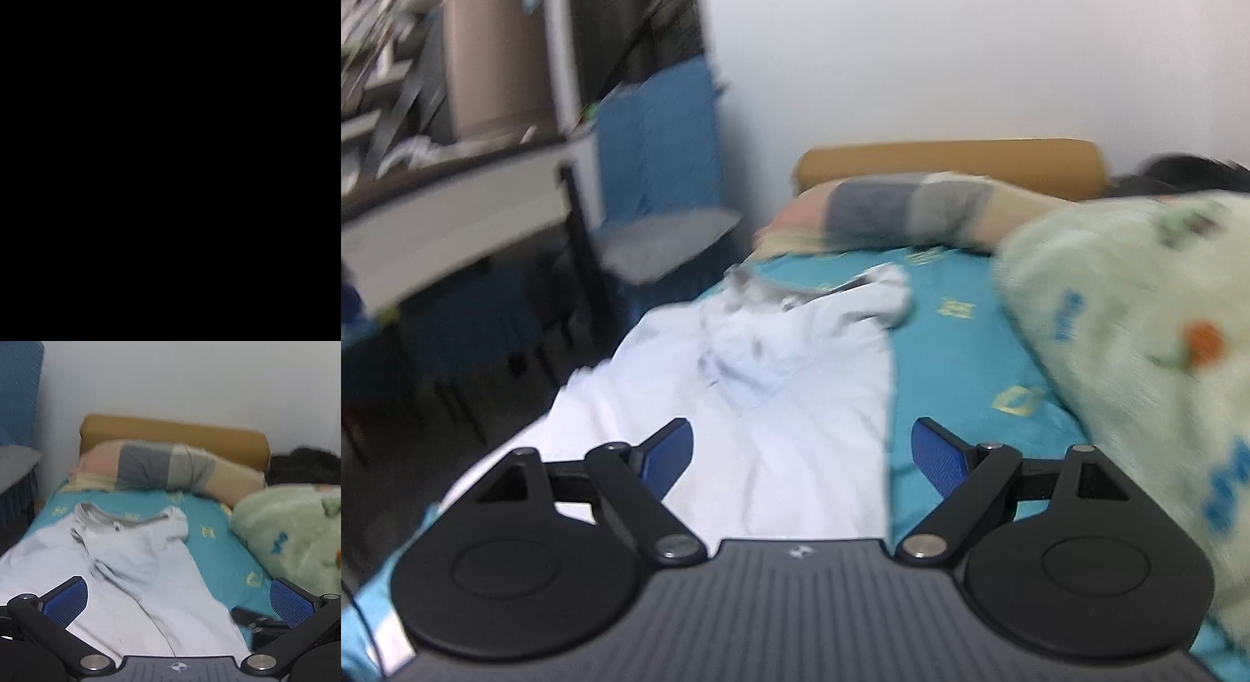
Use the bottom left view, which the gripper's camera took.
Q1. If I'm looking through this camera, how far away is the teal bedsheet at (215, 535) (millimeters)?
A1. 742 millimeters.

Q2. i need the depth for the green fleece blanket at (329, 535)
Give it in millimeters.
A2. 524 millimeters.

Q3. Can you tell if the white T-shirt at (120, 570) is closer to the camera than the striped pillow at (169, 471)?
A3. Yes.

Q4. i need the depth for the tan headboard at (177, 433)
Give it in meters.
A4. 1.221 meters.

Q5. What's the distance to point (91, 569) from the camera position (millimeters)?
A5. 529 millimeters.

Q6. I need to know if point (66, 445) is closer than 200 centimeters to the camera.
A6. Yes.

